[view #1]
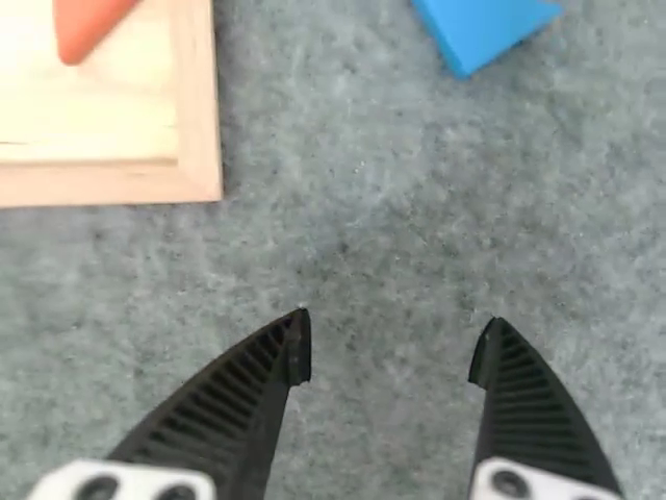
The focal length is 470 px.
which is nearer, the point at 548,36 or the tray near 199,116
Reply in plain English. The tray near 199,116.
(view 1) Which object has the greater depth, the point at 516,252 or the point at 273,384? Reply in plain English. The point at 516,252 is more distant.
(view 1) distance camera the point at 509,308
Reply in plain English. About 153 millimeters from the camera.
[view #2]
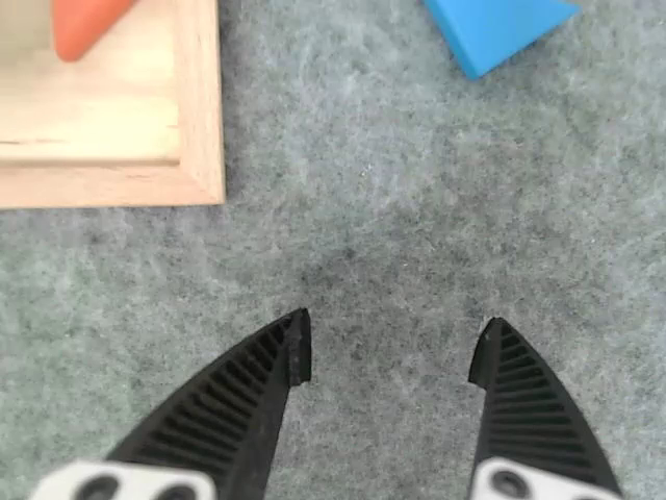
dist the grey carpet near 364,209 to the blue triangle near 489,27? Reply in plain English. approx 60 millimeters
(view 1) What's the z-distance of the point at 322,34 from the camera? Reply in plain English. Roughly 135 millimeters.
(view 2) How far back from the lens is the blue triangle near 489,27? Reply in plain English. I'd say 128 millimeters.
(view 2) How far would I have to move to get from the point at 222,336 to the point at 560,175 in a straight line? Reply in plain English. Somewhere around 113 millimeters.
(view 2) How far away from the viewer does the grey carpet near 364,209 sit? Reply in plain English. Its depth is about 137 millimeters.
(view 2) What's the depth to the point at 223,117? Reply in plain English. I'd say 128 millimeters.
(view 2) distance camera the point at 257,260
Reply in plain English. About 133 millimeters from the camera.
